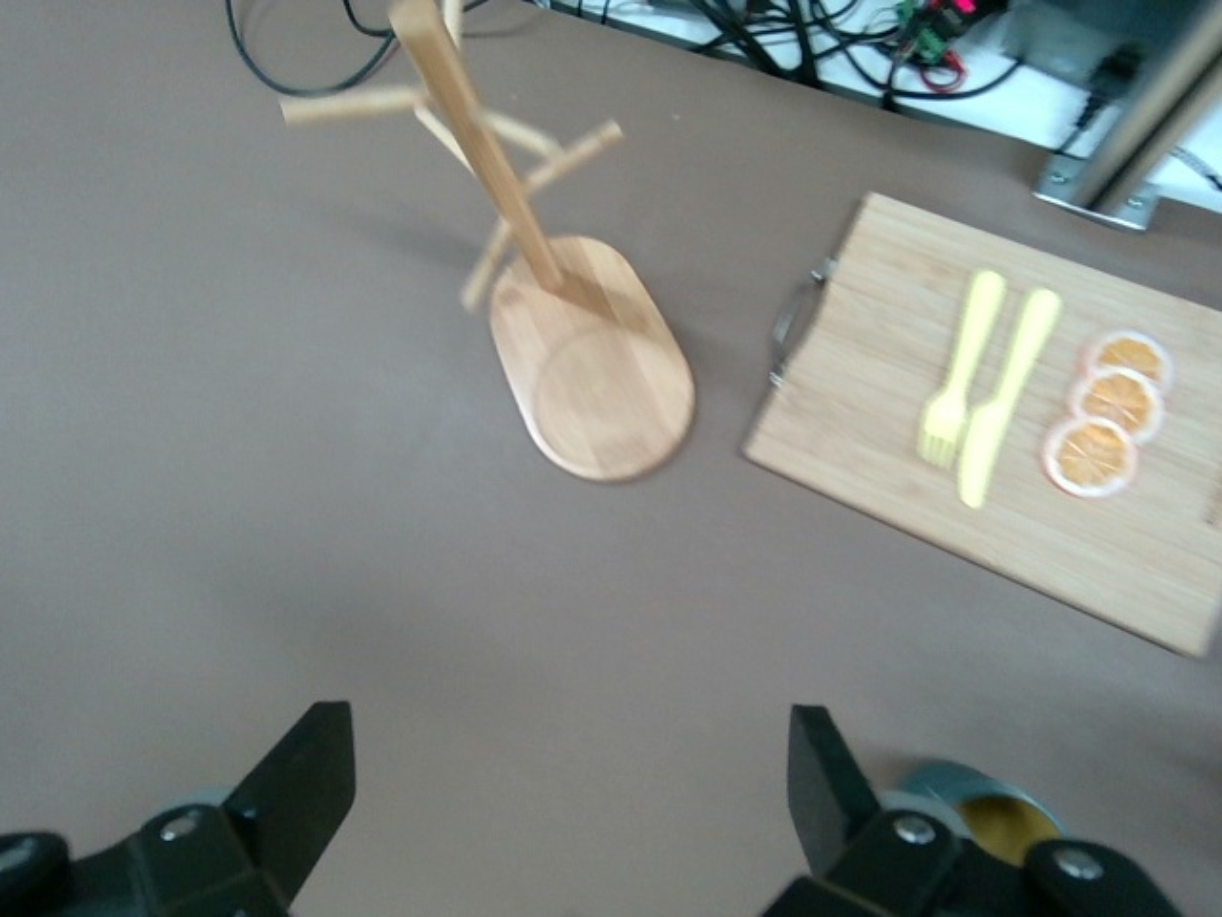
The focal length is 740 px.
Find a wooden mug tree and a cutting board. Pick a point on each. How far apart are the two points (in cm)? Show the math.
Wooden mug tree: pixel (592, 358), depth: about 60.3 cm
Cutting board: pixel (1135, 554), depth: about 50.2 cm
Gap across the image: about 40.2 cm
Depth gap = 60.3 - 50.2 = 10.1 cm
Total distance = sqrt(gap across the image^2 + depth gap^2) = sqrt(40.2^2 + 10.1^2) = 41.4 cm
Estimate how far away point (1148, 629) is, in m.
0.492
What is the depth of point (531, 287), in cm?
62.5
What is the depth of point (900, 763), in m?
0.510
